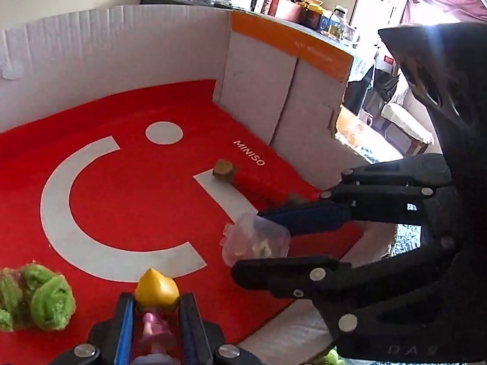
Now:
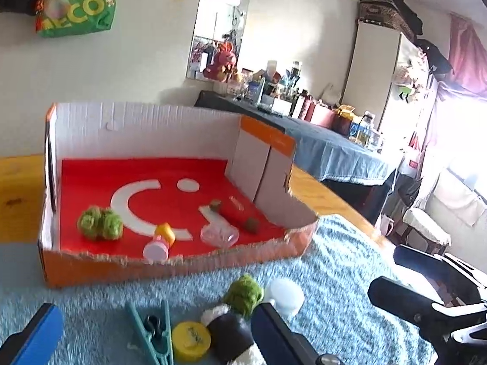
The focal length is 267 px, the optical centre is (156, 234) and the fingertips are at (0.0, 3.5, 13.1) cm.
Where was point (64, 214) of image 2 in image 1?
out of view
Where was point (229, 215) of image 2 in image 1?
[250, 184]
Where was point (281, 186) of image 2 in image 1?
[322, 126]
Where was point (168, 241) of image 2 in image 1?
[168, 308]
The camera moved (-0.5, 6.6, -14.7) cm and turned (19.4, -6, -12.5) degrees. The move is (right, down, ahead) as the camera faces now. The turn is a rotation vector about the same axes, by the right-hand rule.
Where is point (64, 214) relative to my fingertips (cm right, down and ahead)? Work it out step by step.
Same point in image 1: out of view, so can't triangulate
Depth ≈ 28.3 cm
Right of the camera ≈ -10.2 cm
Down from the camera ≈ -2.1 cm
Offset = (right, down, depth) - fingertips = (-10.2, -2.1, 28.3) - (0.0, 3.5, 13.1) = (-10.2, -5.6, 15.2) cm
Would the fingertips close on that exact spot? no
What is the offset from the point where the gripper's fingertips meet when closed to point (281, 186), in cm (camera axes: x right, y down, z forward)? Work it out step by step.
Same point in image 1: (322, 126)
Lens distortion: too large to triangulate
Depth ≈ 31.1 cm
Right of the camera ≈ 15.9 cm
Down from the camera ≈ -6.1 cm
Offset = (right, down, depth) - fingertips = (15.9, -6.1, 31.1) - (0.0, 3.5, 13.1) = (15.9, -9.6, 18.0) cm
Would the fingertips close on that exact spot? no
